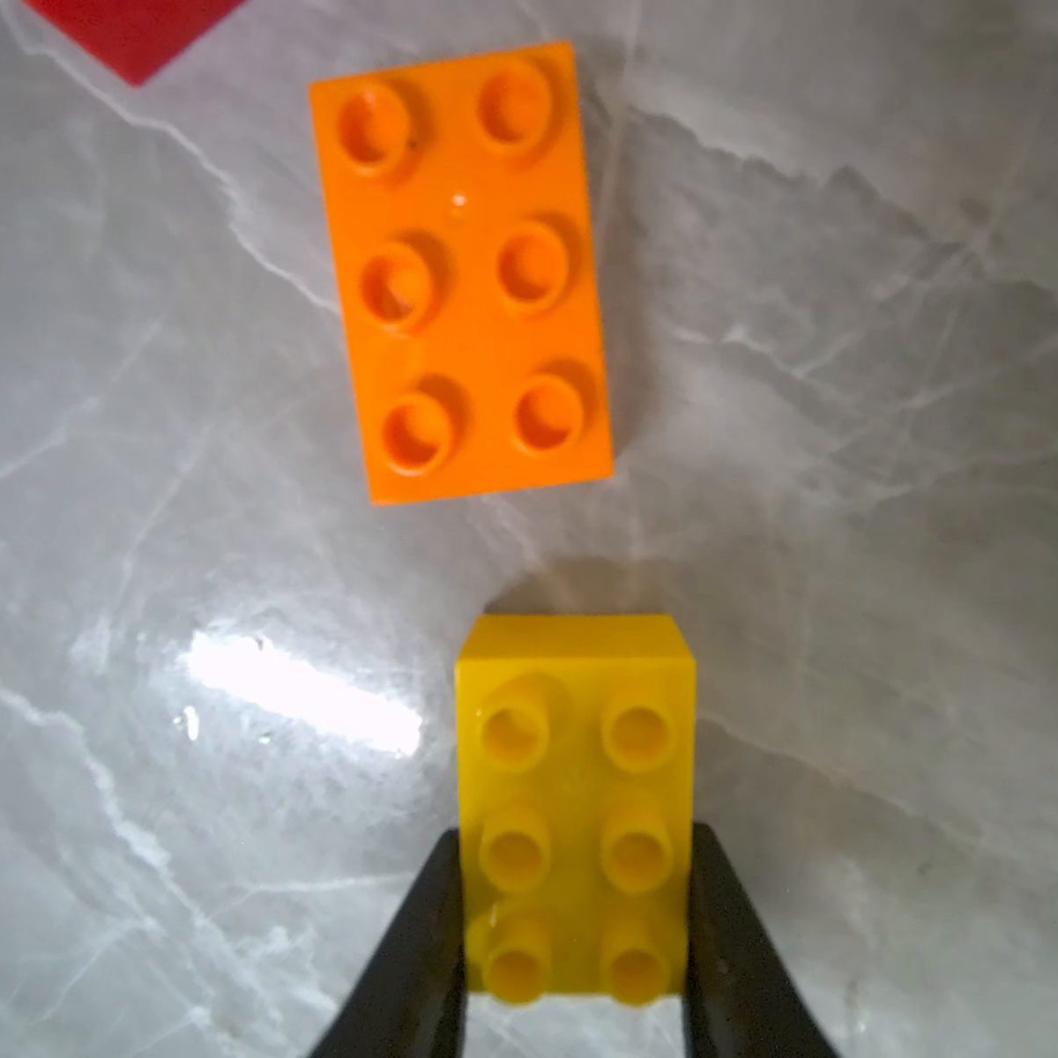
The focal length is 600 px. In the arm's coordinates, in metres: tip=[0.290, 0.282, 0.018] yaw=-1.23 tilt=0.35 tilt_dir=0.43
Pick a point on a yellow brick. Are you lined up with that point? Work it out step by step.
Yellow brick: pixel (577, 732)
Going straight down, the gripper lands at: (555, 865)
Gap right in the image: about 0.004 m
Gap up in the image: about 0.026 m
Image right, in the arm's axes = (cos(yaw), sin(yaw)) = (cos(-1.23), sin(-1.23)) = (0.334, -0.942)
Image up, in the arm's axes = (-sin(yaw), cos(yaw)) = (0.942, 0.334)
Move = gap right * image right + gap up * image up = 0.004 * (0.334, -0.942) + 0.026 * (0.942, 0.334) = (0.026, 0.005) m
Target = tip + move = (0.290, 0.282) + (0.026, 0.005) = (0.316, 0.287) m
Distance to move = sqrt(0.026^2 + 0.005^2) = 0.026 m
Lined up (within 0.02 m)? 0.026 >= 0.02, so no
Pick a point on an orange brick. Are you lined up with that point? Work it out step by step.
Orange brick: pixel (461, 274)
Going straight down, the gripper lands at: (555, 865)
Gap right in the image: about -0.011 m
Gap up in the image: about 0.082 m
Image right, in the arm's axes = (cos(yaw), sin(yaw)) = (cos(-1.23), sin(-1.23)) = (0.334, -0.942)
Image up, in the arm's axes = (-sin(yaw), cos(yaw)) = (0.942, 0.334)
Move = gap right * image right + gap up * image up = -0.011 * (0.334, -0.942) + 0.082 * (0.942, 0.334) = (0.074, 0.038) m
Target = tip + move = (0.290, 0.282) + (0.074, 0.038) = (0.364, 0.320) m
Distance to move = sqrt(0.074^2 + 0.038^2) = 0.083 m
Lined up (within 0.02 m)? 0.083 >= 0.02, so no
